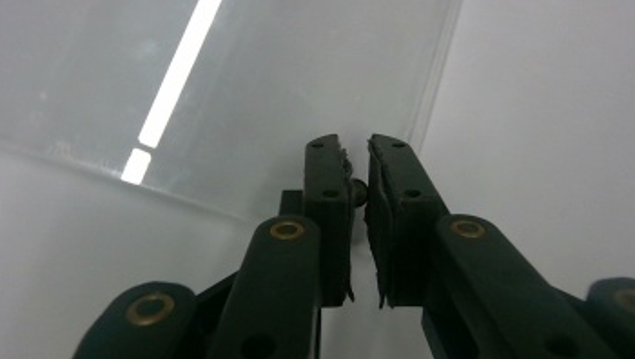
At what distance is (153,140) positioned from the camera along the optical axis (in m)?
0.13

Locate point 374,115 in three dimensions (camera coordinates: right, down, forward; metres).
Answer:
(0.019, -0.022, 0.134)

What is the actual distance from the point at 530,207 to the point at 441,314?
0.245ft

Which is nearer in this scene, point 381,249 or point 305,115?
point 381,249

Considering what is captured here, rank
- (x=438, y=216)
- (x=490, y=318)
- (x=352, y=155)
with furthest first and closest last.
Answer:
1. (x=352, y=155)
2. (x=438, y=216)
3. (x=490, y=318)

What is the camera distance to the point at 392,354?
0.408ft

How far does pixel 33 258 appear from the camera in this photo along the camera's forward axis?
12.4 cm

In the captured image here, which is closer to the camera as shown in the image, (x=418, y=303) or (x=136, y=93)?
(x=418, y=303)

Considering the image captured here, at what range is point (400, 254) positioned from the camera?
0.266 ft

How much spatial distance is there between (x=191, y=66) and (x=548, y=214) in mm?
132

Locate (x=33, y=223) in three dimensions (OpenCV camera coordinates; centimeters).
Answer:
(-8.9, 1.4, 12.6)

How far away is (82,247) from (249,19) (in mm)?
92

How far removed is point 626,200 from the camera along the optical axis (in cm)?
13.4

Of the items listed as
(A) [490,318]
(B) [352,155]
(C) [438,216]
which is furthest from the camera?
(B) [352,155]

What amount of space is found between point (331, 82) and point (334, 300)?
0.08 metres

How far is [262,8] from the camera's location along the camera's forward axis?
0.14 m

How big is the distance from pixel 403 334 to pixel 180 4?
0.435ft

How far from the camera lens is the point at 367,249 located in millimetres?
119

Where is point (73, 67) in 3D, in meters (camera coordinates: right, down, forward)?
(-0.080, -0.036, 0.131)

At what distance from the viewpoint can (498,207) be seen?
13.2 centimetres

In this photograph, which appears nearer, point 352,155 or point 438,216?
point 438,216

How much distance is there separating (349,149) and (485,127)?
5.0 cm

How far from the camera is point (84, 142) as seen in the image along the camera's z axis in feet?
0.42
